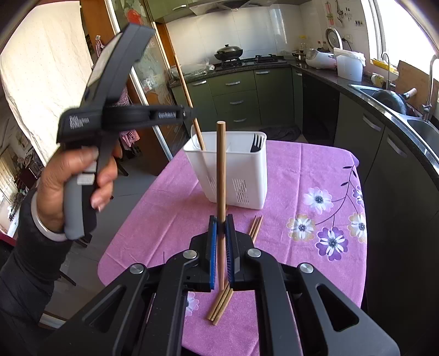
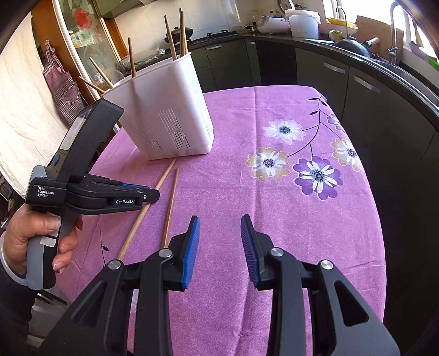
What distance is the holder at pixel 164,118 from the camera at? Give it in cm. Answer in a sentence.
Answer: It's roughly 22.1 cm from the lens.
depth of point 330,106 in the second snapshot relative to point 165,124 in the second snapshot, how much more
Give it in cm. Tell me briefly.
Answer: By about 38.5 cm.
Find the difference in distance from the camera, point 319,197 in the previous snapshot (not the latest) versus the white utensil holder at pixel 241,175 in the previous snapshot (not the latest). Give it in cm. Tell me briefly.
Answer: 4.4 cm.
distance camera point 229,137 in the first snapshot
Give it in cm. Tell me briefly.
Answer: 31.5 cm from the camera.
